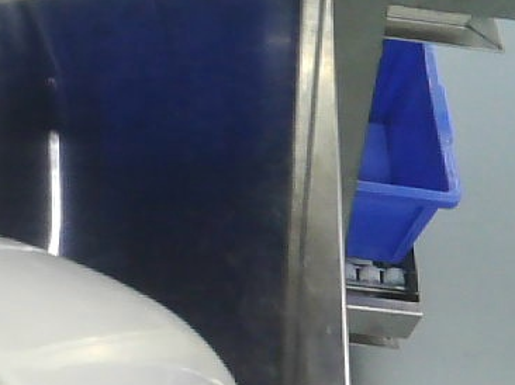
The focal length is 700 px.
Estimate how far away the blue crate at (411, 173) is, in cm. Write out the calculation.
Actual size ≈ 28.9 cm
Edge pixels: (395, 261), (433, 57)
Size in pixels = √((433 − 395)² + (261 − 57)²) = 208 px
Depth = focal length × actual size ÷ size in pixels = 700 × 28.9 ÷ 208 = 97.3 cm
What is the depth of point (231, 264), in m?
0.357
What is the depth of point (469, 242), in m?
1.153
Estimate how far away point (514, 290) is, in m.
1.104
